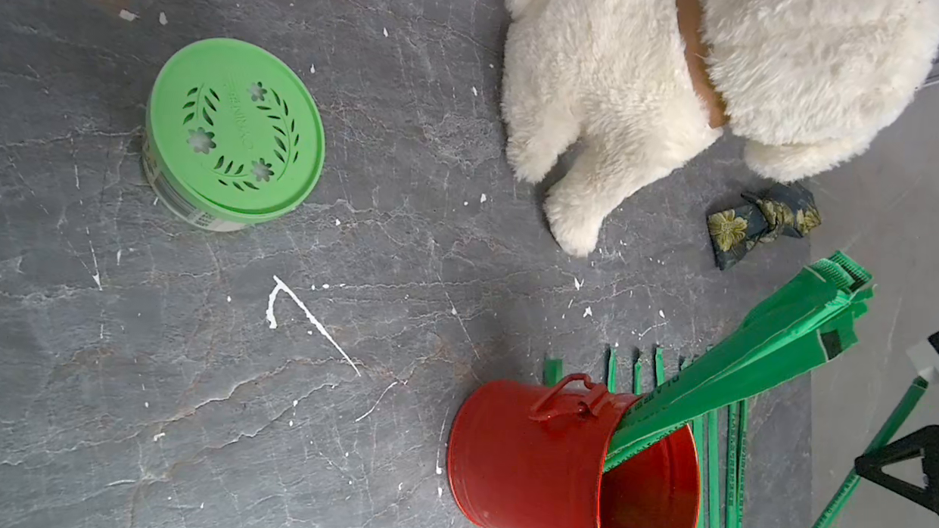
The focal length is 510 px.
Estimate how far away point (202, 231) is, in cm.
23.9
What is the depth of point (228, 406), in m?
0.24
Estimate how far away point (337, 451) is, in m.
0.28
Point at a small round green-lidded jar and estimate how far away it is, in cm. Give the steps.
Pixel: (233, 131)
Edges: (144, 131), (325, 139)
Size in the image = √((325 - 144)² + (139 - 131)²) = 181 px
True size ≈ 6.9 cm
Distance = focal length · true size / size in the image = 510 · 6.9 / 181 = 19.4 cm
